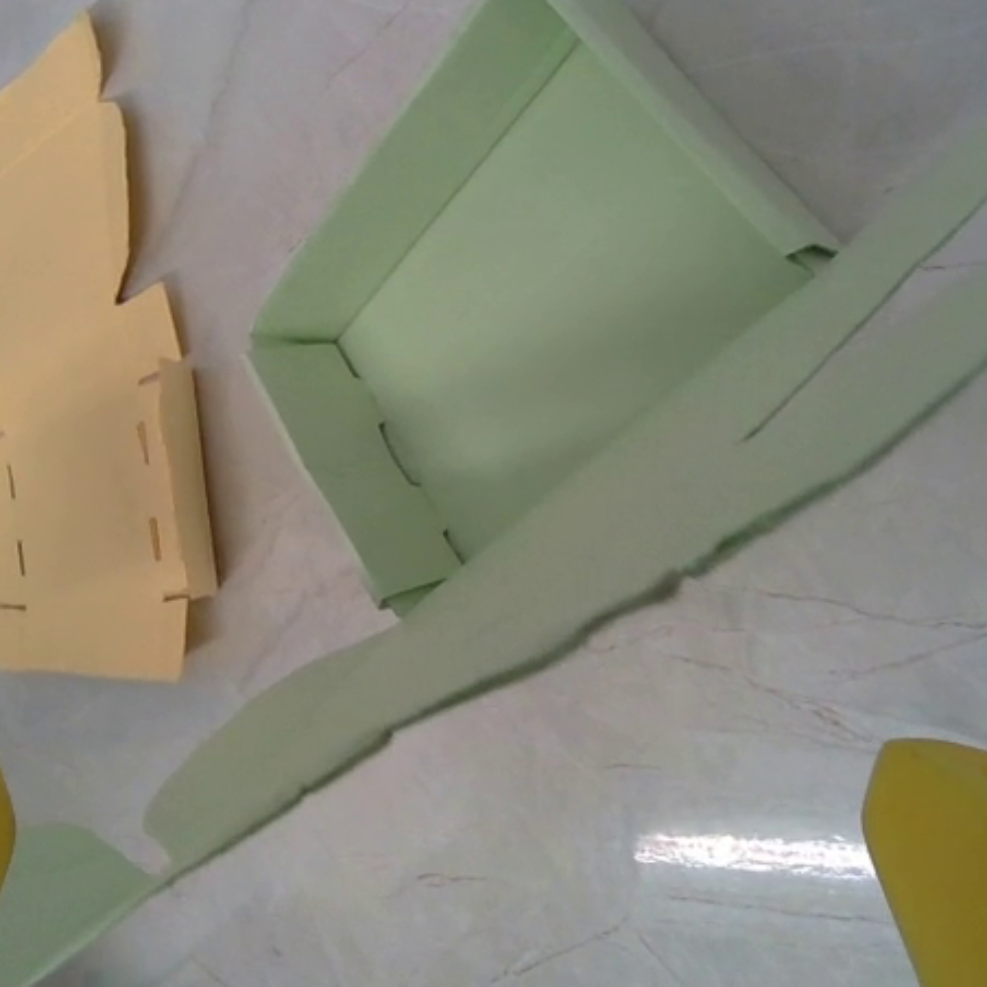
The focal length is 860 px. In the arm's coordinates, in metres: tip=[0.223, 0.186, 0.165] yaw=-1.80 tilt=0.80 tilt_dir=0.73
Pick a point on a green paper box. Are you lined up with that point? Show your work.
Green paper box: at (557, 234)
Going straight down, the gripper lands at: (835, 586)
Error right in the image ≈ -0.076 m
Error up in the image ≈ 0.097 m
Image right, in the arm's axes = (cos(yaw), sin(yaw)) = (cos(-1.80), sin(-1.80)) = (-0.227, -0.974)
Image up, in the arm's axes = (-sin(yaw), cos(yaw)) = (0.974, -0.227)
Move = error right · image right + error up · image up = -0.076 · (-0.227, -0.974) + 0.097 · (0.974, -0.227) = (0.112, 0.052) m
Target = tip + move = (0.223, 0.186) + (0.112, 0.052) = (0.335, 0.238) m
Length of the move = √(0.112² + 0.052²) = 0.123 m
Lined up (within 0.02 m)? 0.123 ≥ 0.02, so no
